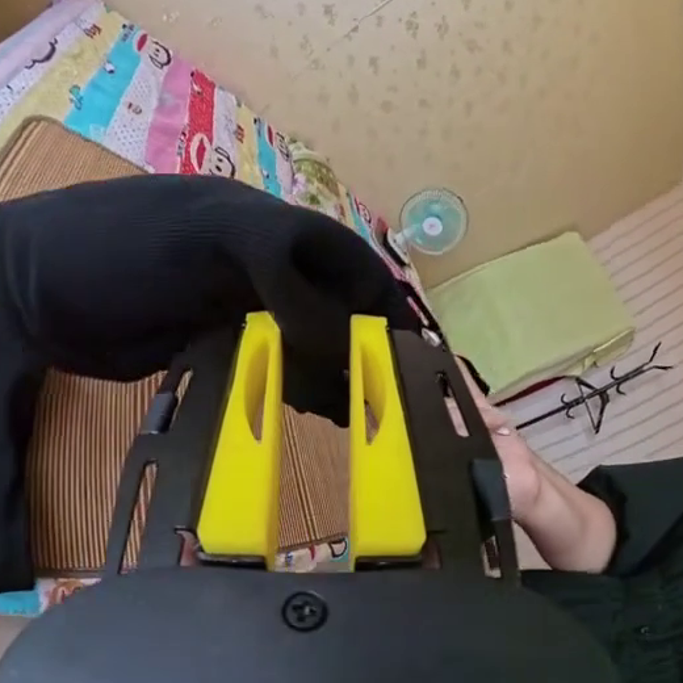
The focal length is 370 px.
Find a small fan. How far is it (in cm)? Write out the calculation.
Position in the image: (432, 220)
Opposite edges: (402, 211), (462, 235)
Apparent size = √((462 - 402)² + (235 - 211)²) = 65 px
Actual size ≈ 34.5 cm
Depth = focal length × actual size / apparent size = 370 × 34.5 / 65 = 196.4 cm
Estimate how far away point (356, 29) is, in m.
1.23
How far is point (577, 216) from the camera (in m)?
2.32
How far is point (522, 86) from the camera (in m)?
1.48
